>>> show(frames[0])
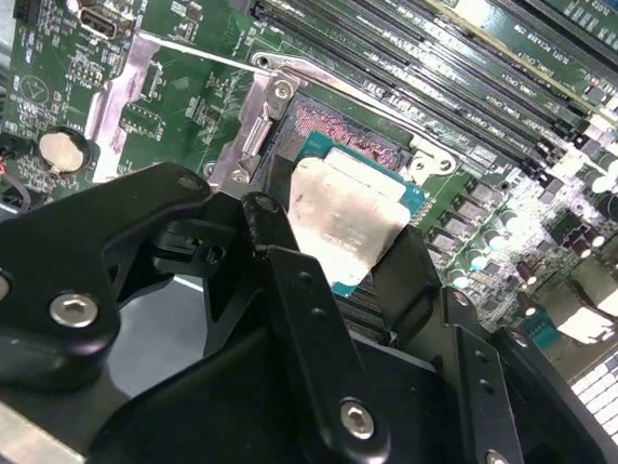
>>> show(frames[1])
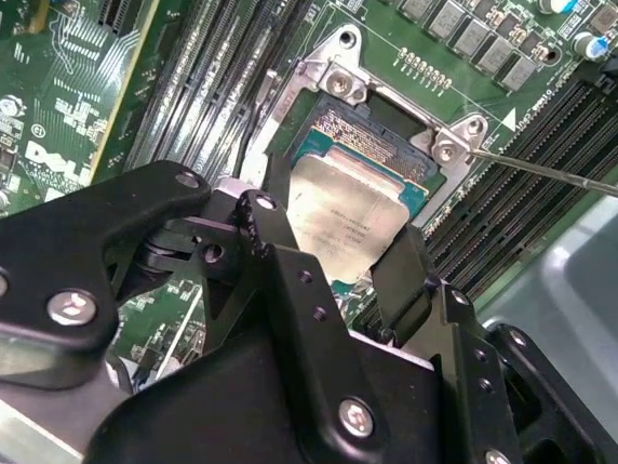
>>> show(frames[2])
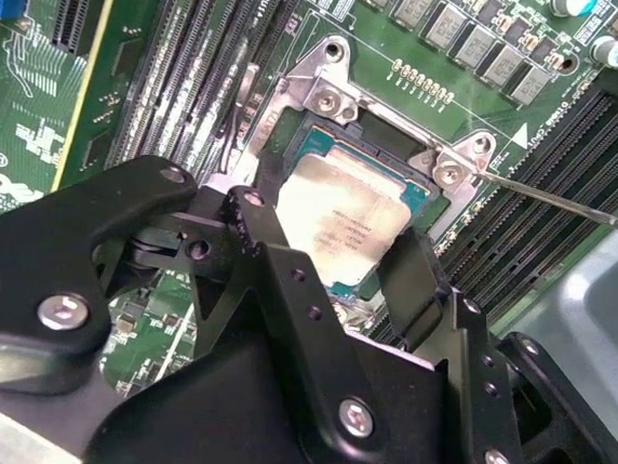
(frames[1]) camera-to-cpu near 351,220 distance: 0.149 metres.
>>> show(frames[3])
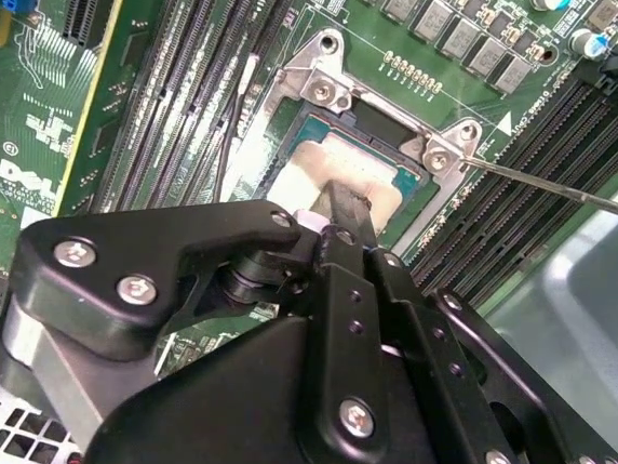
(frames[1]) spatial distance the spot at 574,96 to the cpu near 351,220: 0.089 metres.
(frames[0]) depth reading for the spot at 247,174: 0.201 metres.
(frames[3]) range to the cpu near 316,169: 0.149 metres.
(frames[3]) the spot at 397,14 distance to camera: 0.125 metres.
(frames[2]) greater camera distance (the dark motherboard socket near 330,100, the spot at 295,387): The dark motherboard socket near 330,100.
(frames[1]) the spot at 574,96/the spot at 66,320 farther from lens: The spot at 574,96.
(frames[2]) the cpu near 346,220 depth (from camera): 0.146 metres.
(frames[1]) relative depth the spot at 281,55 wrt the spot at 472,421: 0.070 metres.
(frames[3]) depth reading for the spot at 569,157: 0.153 metres.
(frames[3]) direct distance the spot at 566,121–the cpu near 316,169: 0.088 metres.
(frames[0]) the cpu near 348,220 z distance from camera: 0.153 metres.
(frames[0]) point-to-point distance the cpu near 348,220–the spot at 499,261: 0.117 metres.
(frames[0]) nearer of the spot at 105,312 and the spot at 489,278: The spot at 105,312.
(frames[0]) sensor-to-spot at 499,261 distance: 0.228 metres.
